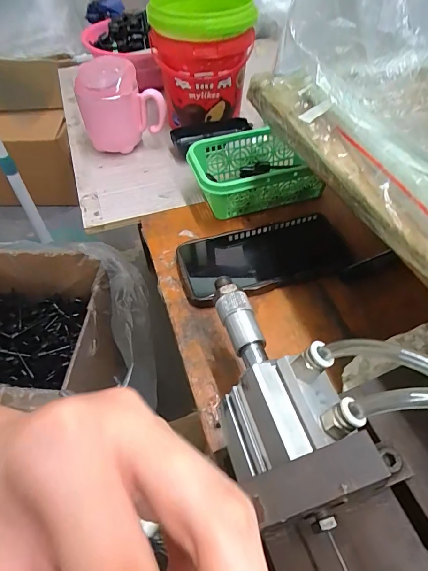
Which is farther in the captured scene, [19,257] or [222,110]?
[19,257]

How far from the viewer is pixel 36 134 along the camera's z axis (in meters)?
1.361

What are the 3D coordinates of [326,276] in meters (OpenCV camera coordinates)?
(0.106, -0.008, 0.350)

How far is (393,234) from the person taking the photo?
8.20 inches

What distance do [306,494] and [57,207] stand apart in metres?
1.654

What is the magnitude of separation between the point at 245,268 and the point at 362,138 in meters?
0.220

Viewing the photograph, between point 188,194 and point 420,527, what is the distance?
376 mm

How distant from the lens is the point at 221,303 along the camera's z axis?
25.9 centimetres

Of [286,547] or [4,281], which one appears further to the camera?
[4,281]

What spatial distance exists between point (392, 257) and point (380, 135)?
0.513 ft

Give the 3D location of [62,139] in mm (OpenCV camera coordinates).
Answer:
(-545, -527, 1313)

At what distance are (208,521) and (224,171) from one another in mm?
411

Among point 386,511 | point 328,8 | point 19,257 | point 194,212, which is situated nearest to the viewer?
point 386,511

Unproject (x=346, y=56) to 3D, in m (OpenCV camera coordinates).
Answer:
(0.100, -0.173, 0.276)

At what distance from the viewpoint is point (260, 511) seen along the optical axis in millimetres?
159

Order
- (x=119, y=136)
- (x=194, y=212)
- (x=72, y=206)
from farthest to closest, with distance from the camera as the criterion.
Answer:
(x=72, y=206) → (x=119, y=136) → (x=194, y=212)

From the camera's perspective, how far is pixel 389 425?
21.9cm

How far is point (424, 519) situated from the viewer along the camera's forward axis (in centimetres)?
19.6

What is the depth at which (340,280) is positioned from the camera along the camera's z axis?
34.9cm

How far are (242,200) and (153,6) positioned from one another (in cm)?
27.9

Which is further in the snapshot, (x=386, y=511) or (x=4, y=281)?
(x=4, y=281)

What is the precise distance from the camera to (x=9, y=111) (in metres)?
1.400

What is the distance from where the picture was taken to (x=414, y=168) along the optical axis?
0.211m
